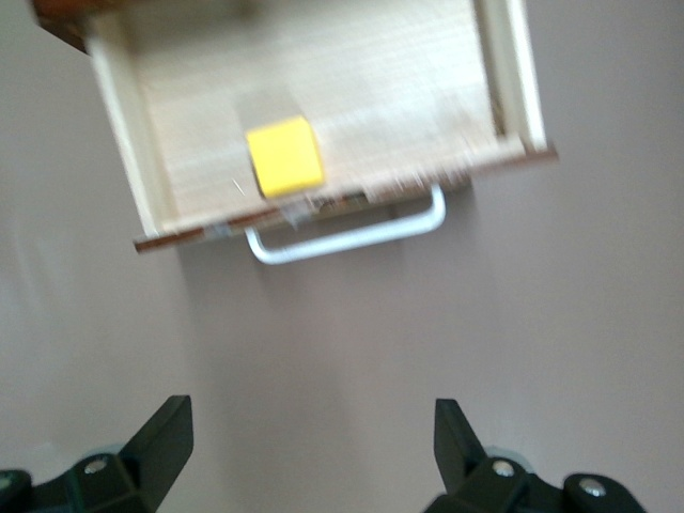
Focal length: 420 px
Operator: What's the camera depth reading for the drawer @ (321, 106)? (Unit: mm) Just the number.
Robot: 360
Operator: Say the depth of the spot at (195, 111). (Unit: mm) Just the number.
Robot: 365
Operator: How far is the spot at (462, 170) from where the picture was taken? (Unit: mm) Just the number.
Robot: 305
Operator: distance camera the spot at (21, 348)
(Unit: mm) Just the number.
Robot: 526
Operator: Has the spot at (652, 392) got more than 1000 millimeters of space between it and the camera?
Robot: no
Operator: The spot at (118, 167): less than 300 millimeters from camera?
Robot: no
